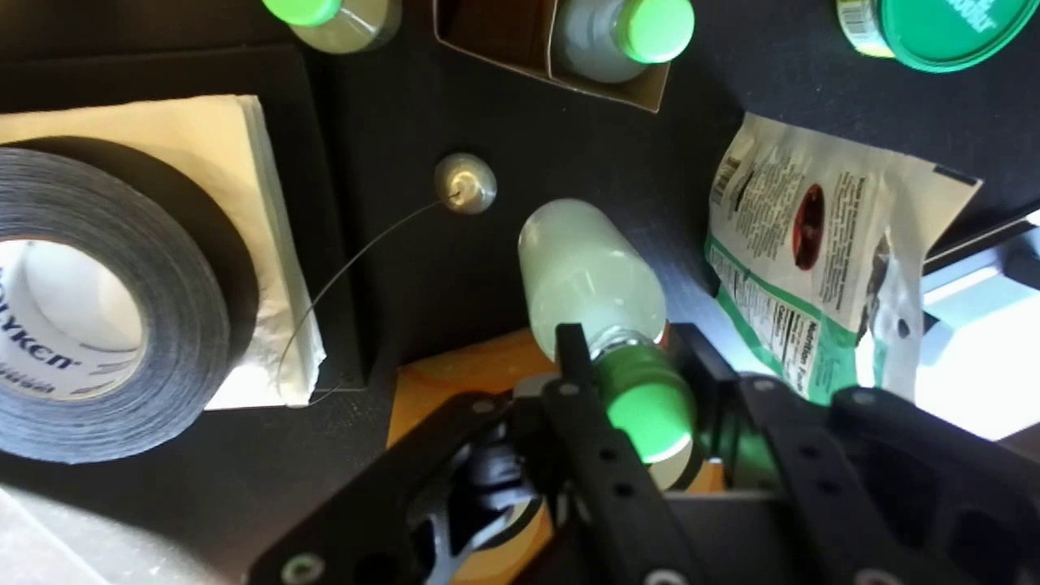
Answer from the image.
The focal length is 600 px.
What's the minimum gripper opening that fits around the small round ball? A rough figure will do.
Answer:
4 centimeters
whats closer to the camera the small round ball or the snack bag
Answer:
the snack bag
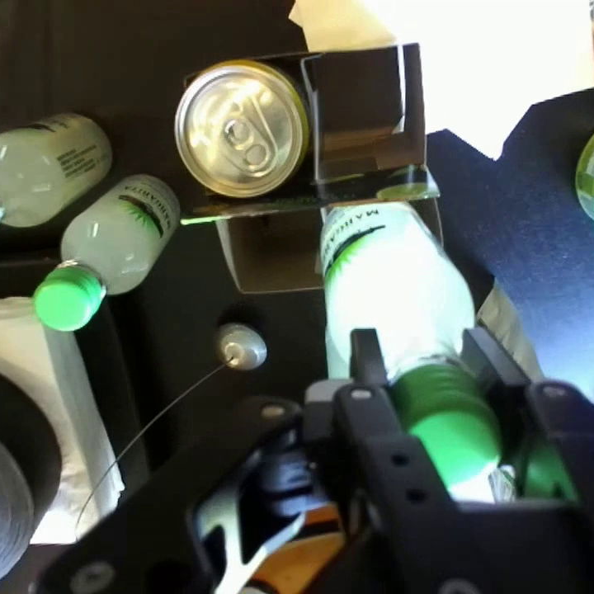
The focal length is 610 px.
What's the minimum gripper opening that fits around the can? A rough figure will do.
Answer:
6 centimeters
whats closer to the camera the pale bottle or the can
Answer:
the pale bottle
